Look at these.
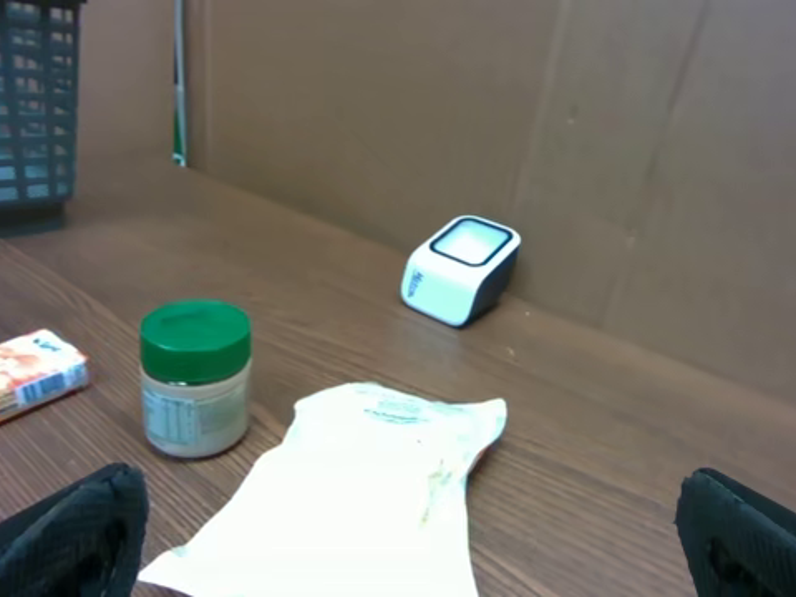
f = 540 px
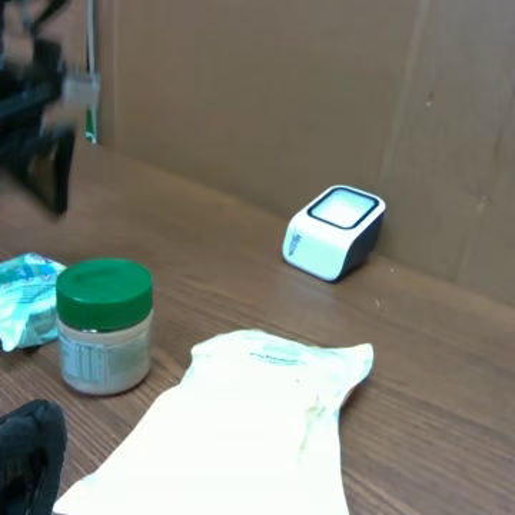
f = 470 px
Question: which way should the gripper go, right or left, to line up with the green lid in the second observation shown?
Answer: left

